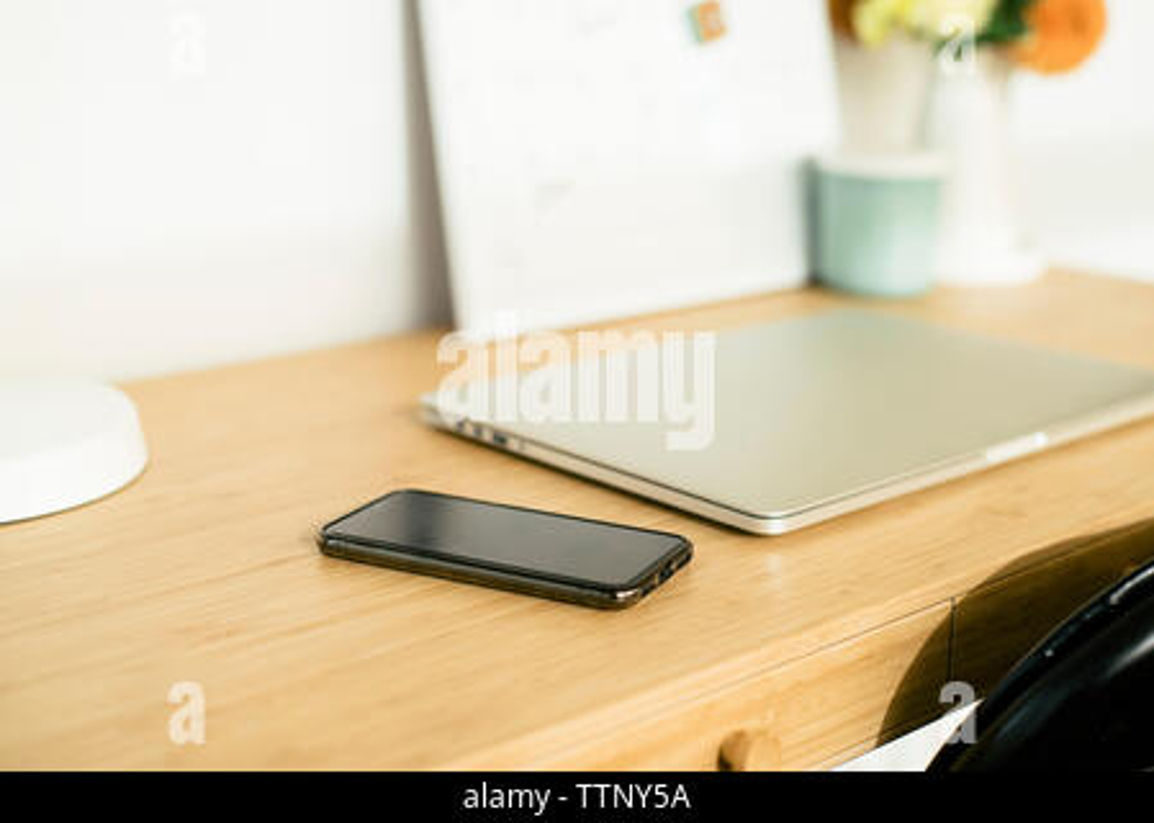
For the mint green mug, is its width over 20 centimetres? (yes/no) no
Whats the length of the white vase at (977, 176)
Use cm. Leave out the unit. 15.2
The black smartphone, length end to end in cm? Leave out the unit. 15.0
